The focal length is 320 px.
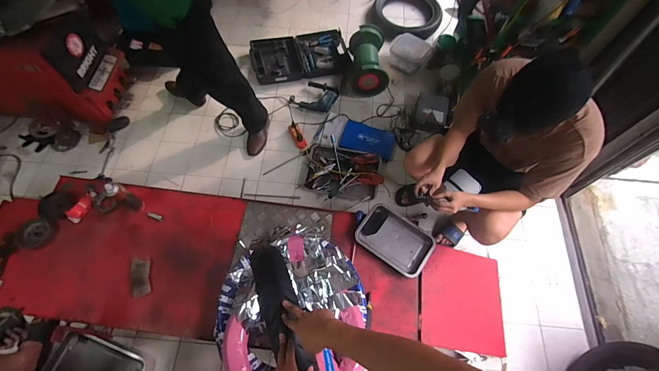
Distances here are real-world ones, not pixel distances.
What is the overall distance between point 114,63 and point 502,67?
1.813 meters

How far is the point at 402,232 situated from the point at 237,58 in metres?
1.494

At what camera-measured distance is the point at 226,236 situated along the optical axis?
135.9 centimetres

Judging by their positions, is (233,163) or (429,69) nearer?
(233,163)

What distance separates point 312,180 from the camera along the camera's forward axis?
5.310 feet

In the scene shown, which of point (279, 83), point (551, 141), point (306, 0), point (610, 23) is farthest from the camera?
point (306, 0)

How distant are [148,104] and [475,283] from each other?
1.956 meters

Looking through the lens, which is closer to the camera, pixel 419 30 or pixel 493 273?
pixel 493 273

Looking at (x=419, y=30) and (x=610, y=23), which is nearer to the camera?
(x=610, y=23)

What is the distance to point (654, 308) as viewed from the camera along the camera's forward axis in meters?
1.367

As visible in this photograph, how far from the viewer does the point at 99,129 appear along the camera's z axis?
1753mm

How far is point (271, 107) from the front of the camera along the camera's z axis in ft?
5.957

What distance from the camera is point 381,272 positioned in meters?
1.299

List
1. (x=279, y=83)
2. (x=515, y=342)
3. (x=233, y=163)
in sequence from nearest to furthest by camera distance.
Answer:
(x=515, y=342) → (x=233, y=163) → (x=279, y=83)

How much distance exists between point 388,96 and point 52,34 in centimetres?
160.9

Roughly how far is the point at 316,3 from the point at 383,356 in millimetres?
2210

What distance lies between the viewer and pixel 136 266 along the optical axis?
129.4cm

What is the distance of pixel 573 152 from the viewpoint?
3.075 feet

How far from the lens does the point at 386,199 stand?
153.7 cm

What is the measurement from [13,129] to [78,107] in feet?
1.456

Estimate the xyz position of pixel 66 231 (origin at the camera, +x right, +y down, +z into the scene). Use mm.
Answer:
(-1114, 196, 1349)

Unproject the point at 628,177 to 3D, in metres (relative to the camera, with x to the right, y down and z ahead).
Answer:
(1.524, -0.041, 1.623)

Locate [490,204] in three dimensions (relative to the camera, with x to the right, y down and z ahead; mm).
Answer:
(564, 68, 1116)
